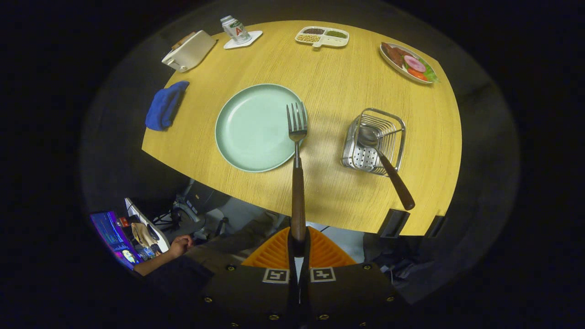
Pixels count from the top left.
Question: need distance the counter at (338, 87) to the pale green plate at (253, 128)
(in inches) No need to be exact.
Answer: Approximately 8 inches

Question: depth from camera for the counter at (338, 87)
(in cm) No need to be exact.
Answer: Approximately 27 centimetres

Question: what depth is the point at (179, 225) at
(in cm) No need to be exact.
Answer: Approximately 110 centimetres

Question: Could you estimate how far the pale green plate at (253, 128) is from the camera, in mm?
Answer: Approximately 302 millimetres

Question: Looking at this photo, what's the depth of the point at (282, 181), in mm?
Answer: Approximately 302 millimetres

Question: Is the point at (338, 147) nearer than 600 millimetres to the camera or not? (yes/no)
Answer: Yes

